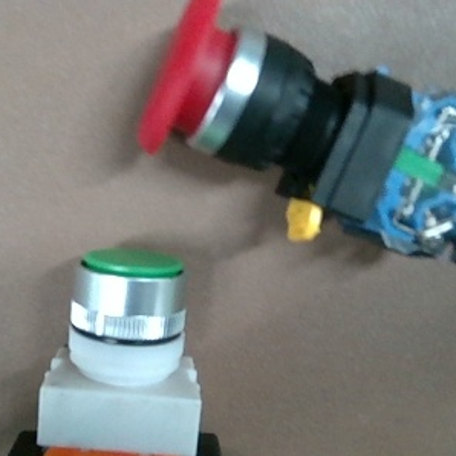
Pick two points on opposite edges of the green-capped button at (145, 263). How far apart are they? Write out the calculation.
Real span ~ 2.3 cm
Endpoints: (83, 258), (182, 267)
Span in pixels = sqrt((182 - 83)**2 + (267 - 258)**2) = 99 px
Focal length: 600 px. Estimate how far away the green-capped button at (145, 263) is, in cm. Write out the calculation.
Distance = focal length * real span / span in pixels = 600 * 2.3 / 99 = 13.9 cm
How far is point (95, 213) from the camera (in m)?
0.154
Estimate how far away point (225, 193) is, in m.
0.154
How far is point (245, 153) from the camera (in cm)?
12.7
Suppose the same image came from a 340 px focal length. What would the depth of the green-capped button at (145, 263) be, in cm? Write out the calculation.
Distance = focal length * real span / span in pixels = 340 * 2.3 / 99 = 7.9 cm
